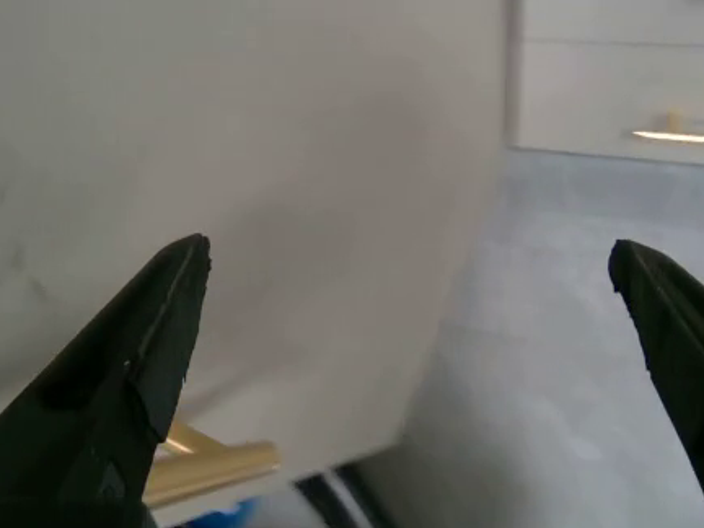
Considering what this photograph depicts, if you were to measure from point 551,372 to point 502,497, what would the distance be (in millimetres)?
175

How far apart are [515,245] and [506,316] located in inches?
4.01

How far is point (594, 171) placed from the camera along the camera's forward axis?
733 mm

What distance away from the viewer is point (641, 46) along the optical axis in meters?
0.44

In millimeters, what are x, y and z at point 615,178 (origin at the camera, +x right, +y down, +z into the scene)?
(365, -119, 723)

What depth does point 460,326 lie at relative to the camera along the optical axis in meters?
0.74

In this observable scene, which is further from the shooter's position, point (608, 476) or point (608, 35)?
point (608, 476)

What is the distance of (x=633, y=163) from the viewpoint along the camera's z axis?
28.41 inches

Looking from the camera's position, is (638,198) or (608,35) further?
(638,198)

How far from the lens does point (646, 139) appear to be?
1.889 ft

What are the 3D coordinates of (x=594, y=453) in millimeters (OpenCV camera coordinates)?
(307, 241, 660)

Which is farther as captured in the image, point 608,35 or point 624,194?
point 624,194

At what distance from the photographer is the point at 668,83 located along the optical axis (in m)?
0.48

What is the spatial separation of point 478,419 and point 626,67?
45.9 cm

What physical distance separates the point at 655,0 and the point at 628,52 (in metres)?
0.07

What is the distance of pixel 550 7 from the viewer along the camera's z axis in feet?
1.39

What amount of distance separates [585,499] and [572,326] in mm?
216

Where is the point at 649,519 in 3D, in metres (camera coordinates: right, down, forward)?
(0.361, 0.309, 0.626)

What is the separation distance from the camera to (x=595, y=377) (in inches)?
26.63

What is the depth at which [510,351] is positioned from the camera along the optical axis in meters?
0.71

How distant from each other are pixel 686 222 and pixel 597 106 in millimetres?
256
